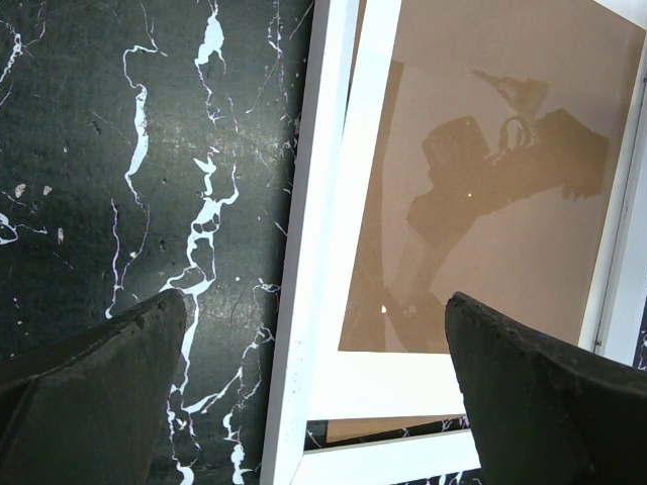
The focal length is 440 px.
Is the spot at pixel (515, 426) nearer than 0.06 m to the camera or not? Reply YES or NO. NO
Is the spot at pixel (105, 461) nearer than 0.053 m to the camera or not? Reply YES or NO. NO
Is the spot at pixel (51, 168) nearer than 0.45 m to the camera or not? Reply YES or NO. YES
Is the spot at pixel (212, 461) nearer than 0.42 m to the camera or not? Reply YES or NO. YES
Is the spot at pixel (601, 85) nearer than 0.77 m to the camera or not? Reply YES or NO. YES
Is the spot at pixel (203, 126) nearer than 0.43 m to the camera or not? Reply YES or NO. YES
